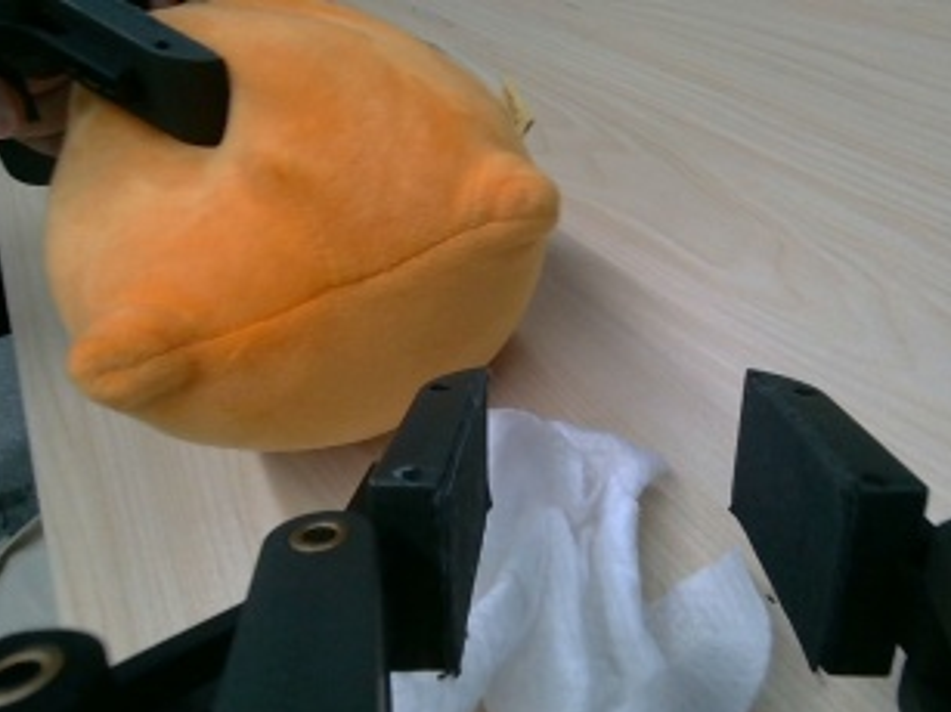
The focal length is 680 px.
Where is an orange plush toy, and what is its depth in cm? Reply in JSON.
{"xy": [295, 233], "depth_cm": 14.1}
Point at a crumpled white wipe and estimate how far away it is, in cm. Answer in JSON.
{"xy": [574, 620], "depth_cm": 14.6}
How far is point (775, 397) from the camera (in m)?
0.088
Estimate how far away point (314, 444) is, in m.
0.171
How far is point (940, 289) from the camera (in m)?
0.205
